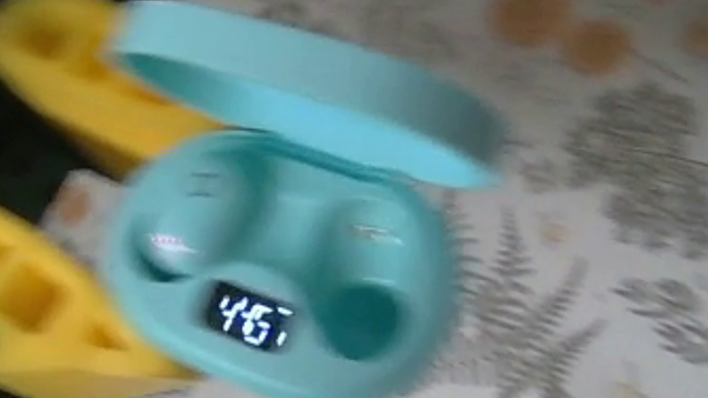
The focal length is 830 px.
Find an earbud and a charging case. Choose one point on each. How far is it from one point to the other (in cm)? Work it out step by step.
Earbud: at (199, 222), depth ≈ 12.8 cm
Charging case: at (279, 253), depth ≈ 13.0 cm
Gap in the image plane ≈ 1.3 cm
Depth gap = 13.0 − 12.8 = 0.2 cm
Straight-line distance = √(gap in the image plane² + depth gap²) = √(1.3² + 0.2²) = 1.3 cm
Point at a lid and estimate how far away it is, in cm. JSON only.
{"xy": [363, 106], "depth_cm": 9.9}
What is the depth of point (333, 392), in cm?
12.0
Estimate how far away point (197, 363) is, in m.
0.128
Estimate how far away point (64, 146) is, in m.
0.191
